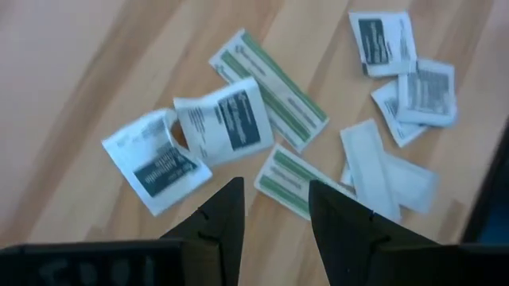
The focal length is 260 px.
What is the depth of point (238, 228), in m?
0.08
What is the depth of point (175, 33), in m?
0.16
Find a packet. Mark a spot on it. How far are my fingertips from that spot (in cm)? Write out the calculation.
Where the fingertips would meet: pixel (280, 190), depth ≈ 11.0 cm
Packet: pixel (163, 171), depth ≈ 16.1 cm
Ahead = object depth − fingertip depth = 16.1 − 11.0 = 5.1 cm
Right of the fingertips ≈ -6.9 cm
Down from the fingertips ≈ -0.2 cm
Total distance = √(ahead² + right² + down²) = √(5.1² + (-6.9)² + (-0.2)²) = 8.6 cm
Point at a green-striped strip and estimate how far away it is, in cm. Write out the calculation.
Pixel: (250, 42)
Edges: (243, 34), (324, 119)
Size in the image = √((324 − 243)² + (119 − 34)²) = 117 px
True size ≈ 8.2 cm
Distance = focal length × true size ÷ size in the image = 260 × 8.2 ÷ 117 = 18.2 cm
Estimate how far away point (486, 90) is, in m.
0.23
